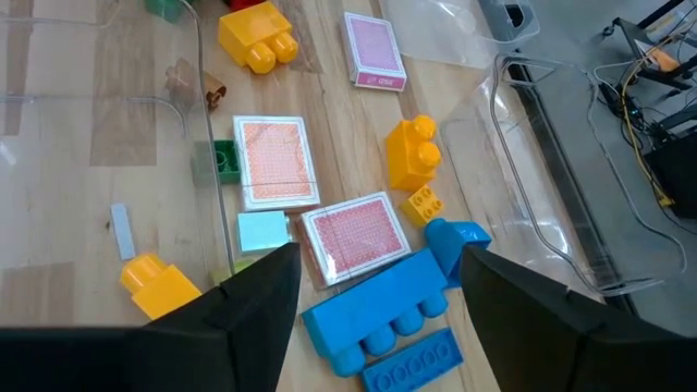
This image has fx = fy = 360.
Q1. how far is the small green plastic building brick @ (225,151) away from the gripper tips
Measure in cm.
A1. 23.7 centimeters

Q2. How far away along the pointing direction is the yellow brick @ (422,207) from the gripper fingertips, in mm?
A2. 239 millimeters

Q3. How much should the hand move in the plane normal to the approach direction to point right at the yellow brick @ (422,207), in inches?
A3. 2.5 inches right / 3.1 inches down

